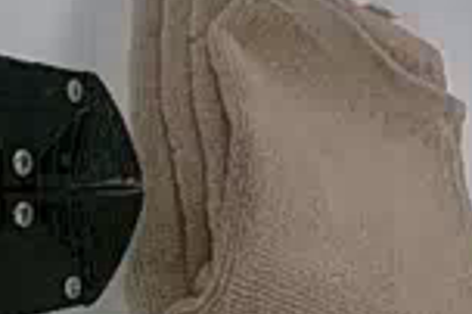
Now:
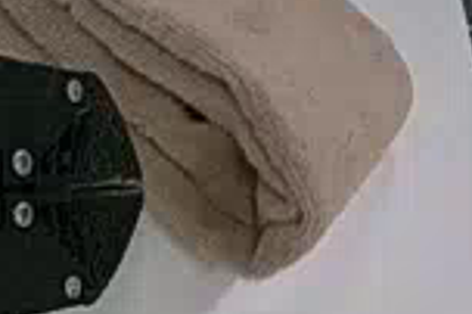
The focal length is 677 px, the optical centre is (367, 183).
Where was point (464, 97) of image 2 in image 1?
out of view
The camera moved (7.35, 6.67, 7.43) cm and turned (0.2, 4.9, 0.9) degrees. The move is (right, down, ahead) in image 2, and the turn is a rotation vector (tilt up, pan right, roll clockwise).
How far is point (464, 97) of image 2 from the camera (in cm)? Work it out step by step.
In image 1: out of view, so can't triangulate
Depth by eye ≈ 52.6 cm
